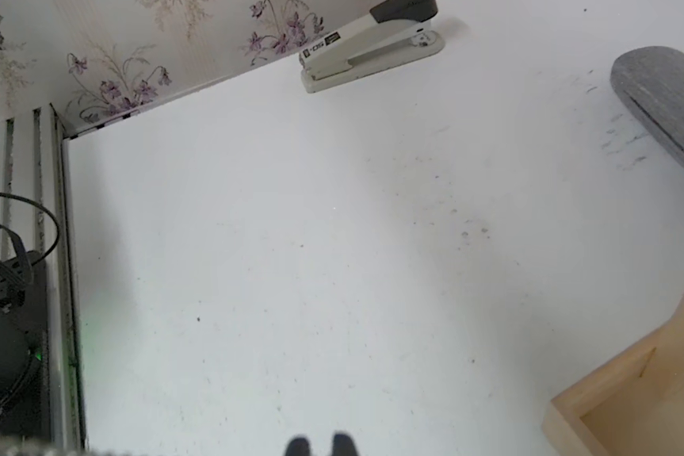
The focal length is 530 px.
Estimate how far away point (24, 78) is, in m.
0.587
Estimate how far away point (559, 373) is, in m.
0.324
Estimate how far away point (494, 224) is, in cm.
40.6
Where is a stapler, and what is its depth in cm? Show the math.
Pixel: (371, 51)
Edge pixels: (299, 61), (434, 17)
Span in pixels = √((434 - 299)² + (61 - 17)²) = 142 px
Physical span ≈ 14.3 cm
Depth = focal length · physical span / span in pixels = 530 · 14.3 / 142 = 53.4 cm
